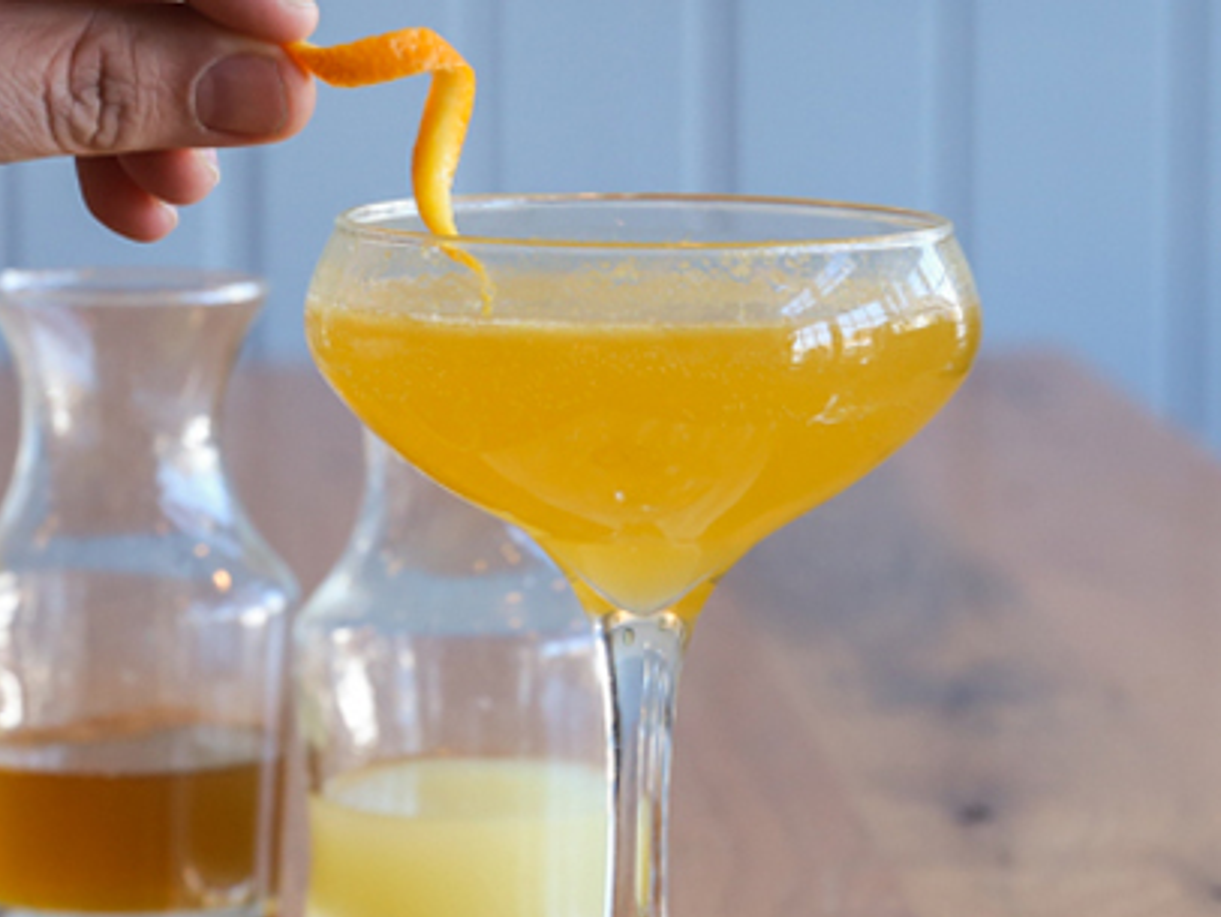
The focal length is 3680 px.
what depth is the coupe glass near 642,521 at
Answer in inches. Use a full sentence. The range from the camera to the coupe glass near 642,521 is 22.3 in.
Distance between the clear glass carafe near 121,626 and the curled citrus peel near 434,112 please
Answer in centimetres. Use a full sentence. Going straight from the clear glass carafe near 121,626 to the curled citrus peel near 434,112 covers 17.0 cm.
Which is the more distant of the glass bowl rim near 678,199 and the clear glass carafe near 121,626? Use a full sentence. In this photo, of the glass bowl rim near 678,199 and the clear glass carafe near 121,626, the more distant one is the clear glass carafe.
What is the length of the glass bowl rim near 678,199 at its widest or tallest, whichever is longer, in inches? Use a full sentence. Judging from the image, the glass bowl rim near 678,199 is about 3.8 in long.
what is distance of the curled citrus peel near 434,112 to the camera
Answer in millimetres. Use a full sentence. The camera is separated from the curled citrus peel near 434,112 by 568 mm.
